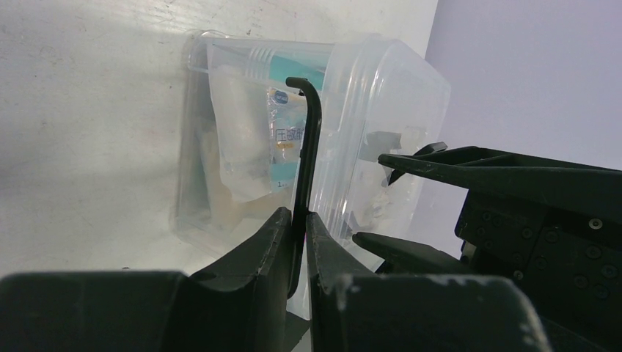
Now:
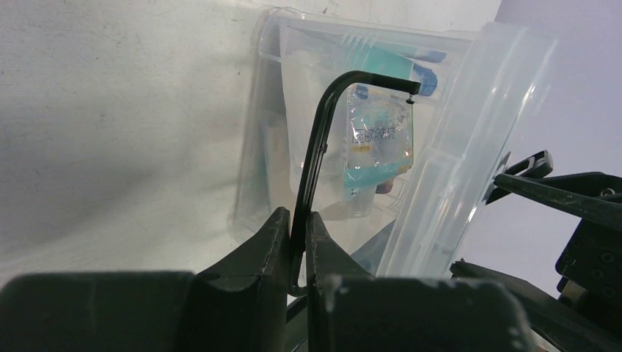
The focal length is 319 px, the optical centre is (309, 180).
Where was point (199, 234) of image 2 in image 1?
[146, 231]
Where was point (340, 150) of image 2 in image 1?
[267, 148]
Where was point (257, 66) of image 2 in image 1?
[187, 80]
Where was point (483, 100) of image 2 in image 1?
[345, 91]
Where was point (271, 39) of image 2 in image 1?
[198, 57]
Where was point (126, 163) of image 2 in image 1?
[69, 165]
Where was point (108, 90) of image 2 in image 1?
[47, 102]
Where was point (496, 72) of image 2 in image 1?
[351, 69]
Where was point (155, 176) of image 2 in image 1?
[98, 176]
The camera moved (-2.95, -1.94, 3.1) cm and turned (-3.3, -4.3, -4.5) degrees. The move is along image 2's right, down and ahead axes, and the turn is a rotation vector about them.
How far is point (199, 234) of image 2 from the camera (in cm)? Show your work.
Same point in image 1: (146, 231)
Lens distortion: small
Without the rotation = (146, 231) rotated by (3.3, 4.3, 4.5) degrees = (173, 199)
Parallax in y = 199 - 234 = -35 px
Pixels from centre = 199 - 180 = 19 px
Depth = (focal length × move down - pixels from centre × move ahead) / parallax = (319 × (-1.94) - 19 × 3.1) / (-35) = (-618.86 - 58.9) / (-35) = -677.76 / (-35) = 19.4 cm
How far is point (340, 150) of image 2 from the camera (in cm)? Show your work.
Same point in image 1: (267, 148)
Lens distortion: small
Without the rotation = (267, 148) rotated by (3.3, 4.3, 4.5) degrees = (294, 127)
Parallax in x = 294 - 340 = -46 px
Pixels from centre = 294 - 309 = -15 px
Depth = (focal length × move right - pixels from centre × move ahead) / parallax = (319 × (-2.95) - (-15) × 3.1) / (-46) = (-941.05 - (-46.5)) / (-46) = -894.55 / (-46) = 19.4 cm
